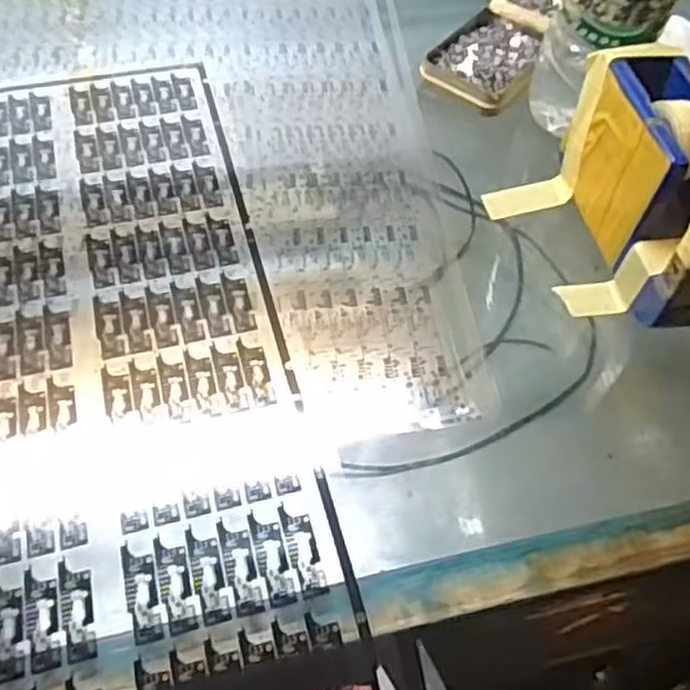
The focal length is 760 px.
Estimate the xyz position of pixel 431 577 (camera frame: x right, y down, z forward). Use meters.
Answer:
(0.035, 0.093, 0.319)

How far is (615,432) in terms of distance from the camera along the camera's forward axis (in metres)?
0.546

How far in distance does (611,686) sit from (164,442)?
936 millimetres

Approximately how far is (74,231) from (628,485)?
0.396 metres

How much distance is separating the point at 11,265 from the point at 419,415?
22.1 cm

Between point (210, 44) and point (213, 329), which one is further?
point (210, 44)

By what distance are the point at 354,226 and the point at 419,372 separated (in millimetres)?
98

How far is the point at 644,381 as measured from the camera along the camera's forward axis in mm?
557

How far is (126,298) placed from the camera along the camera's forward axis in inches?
14.90

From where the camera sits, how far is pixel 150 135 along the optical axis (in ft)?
1.472

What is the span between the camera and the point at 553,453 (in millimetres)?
539

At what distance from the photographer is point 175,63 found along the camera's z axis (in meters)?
0.491

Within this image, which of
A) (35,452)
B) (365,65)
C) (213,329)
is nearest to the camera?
(35,452)

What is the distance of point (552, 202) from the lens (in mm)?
437

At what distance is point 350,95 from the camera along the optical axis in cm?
48.3

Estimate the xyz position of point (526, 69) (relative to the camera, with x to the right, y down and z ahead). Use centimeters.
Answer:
(11.5, -17.6, 47.3)

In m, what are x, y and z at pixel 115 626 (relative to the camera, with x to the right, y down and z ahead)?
(-0.087, 0.105, 0.294)

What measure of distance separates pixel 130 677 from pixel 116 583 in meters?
0.034

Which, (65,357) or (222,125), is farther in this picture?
(222,125)

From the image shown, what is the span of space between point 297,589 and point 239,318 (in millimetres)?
133

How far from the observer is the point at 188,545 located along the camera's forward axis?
1.022 ft

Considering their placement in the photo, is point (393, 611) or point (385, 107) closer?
point (393, 611)

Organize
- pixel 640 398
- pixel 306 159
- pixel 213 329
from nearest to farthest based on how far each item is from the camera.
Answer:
pixel 213 329 → pixel 306 159 → pixel 640 398
